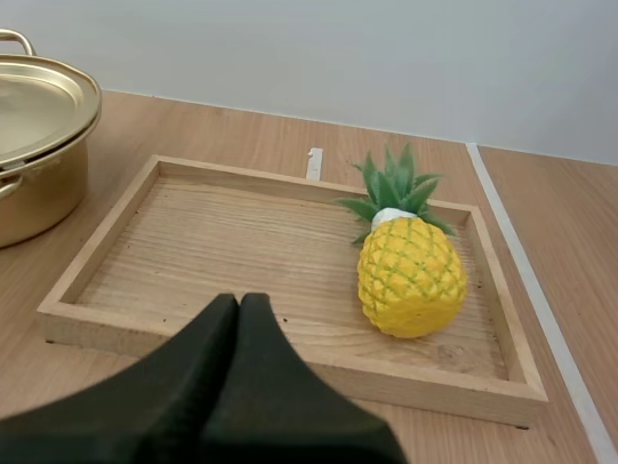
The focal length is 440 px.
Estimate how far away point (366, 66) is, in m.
0.44
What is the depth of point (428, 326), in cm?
23.2
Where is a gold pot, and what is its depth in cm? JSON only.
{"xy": [8, 127], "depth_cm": 27.1}
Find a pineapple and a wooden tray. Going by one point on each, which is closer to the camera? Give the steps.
Pineapple: at (411, 278), depth ≈ 22.1 cm
Wooden tray: at (195, 230), depth ≈ 30.9 cm
Compare the depths: 22.1 < 30.9
Answer: pineapple
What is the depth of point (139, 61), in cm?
46.6
